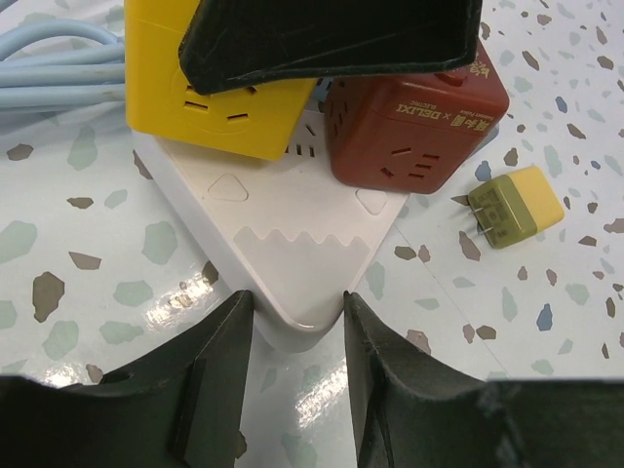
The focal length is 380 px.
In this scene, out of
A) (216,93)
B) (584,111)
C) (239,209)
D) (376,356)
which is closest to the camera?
(376,356)

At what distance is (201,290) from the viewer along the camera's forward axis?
179 mm

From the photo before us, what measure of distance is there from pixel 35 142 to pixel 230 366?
153 mm

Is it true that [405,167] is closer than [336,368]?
Yes

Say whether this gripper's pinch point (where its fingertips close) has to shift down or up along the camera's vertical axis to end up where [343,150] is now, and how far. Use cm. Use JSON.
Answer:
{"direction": "up", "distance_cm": 6.1}

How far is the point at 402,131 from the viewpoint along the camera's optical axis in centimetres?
14.6

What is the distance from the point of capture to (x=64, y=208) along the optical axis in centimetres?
17.1

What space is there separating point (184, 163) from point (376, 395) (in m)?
0.121

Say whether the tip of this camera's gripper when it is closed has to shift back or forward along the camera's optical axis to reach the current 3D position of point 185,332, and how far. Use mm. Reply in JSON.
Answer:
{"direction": "back", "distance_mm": 48}

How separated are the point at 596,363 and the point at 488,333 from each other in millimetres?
82

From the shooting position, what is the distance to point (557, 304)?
9.58 inches

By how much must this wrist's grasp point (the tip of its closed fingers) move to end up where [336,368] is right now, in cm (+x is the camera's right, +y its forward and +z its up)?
(1.7, 3.9, -4.0)

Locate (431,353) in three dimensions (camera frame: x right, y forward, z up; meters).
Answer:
(0.061, 0.205, -0.063)

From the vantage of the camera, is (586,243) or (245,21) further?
(586,243)

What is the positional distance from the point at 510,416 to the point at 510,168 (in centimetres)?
27.5

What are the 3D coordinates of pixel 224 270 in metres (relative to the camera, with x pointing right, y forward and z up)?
(-0.038, 0.155, -0.014)

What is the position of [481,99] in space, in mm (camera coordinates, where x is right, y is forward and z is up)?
(59, 137, 50)

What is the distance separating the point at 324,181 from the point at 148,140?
0.252 ft

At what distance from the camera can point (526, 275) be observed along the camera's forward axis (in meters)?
0.243

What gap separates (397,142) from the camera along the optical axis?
0.151m

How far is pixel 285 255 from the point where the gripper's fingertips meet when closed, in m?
0.018

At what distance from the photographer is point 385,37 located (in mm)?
101

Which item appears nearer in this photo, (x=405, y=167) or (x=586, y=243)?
(x=405, y=167)

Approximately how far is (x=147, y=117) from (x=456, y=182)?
0.634 feet

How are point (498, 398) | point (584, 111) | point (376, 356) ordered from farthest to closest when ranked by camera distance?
point (584, 111) > point (376, 356) > point (498, 398)

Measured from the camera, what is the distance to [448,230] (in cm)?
23.5

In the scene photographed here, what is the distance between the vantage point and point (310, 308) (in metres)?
0.144
